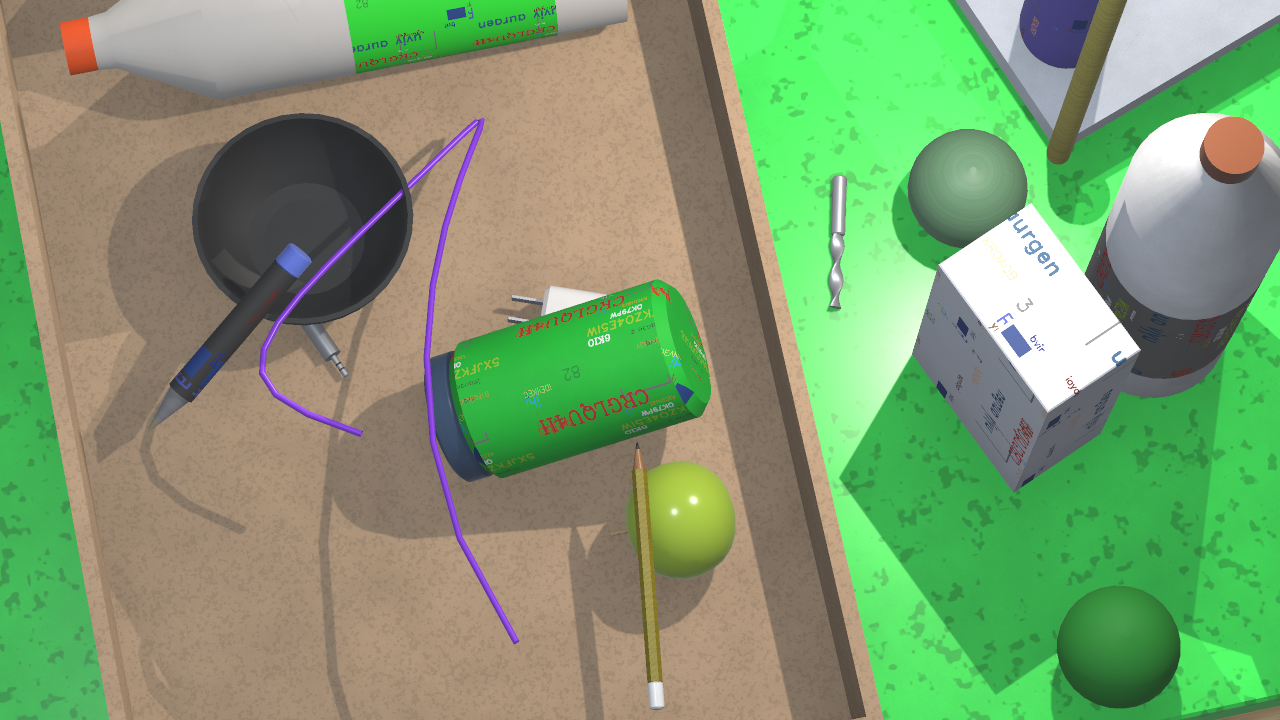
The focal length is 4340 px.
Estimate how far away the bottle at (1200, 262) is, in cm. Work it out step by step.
True span ~ 8.5 cm
Edges: (1106, 223), (1258, 286)
Span in pixels = sqrt((1258 - 1106)**2 + (286 - 223)**2) = 165 px
Depth = focal length * true span / span in pixels = 4340 * 8.5 / 165 = 223.6 cm
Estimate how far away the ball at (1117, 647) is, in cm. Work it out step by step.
True span ~ 6.6 cm
Edges: (1057, 647), (1180, 647)
Span in pixels = 1180 - 1057 = 123 px
Depth = focal length * true span / span in pixels = 4340 * 6.6 / 123 = 232.9 cm
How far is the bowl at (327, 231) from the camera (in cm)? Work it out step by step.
True span ~ 12.0 cm
Edges: (207, 167), (398, 269)
Span in pixels = sqrt((398 - 207)**2 + (269 - 167)**2) = 217 px
Depth = focal length * true span / span in pixels = 4340 * 12.0 / 217 = 240.0 cm
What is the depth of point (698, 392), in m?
2.33
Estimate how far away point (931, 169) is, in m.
2.40
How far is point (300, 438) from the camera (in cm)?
240.5
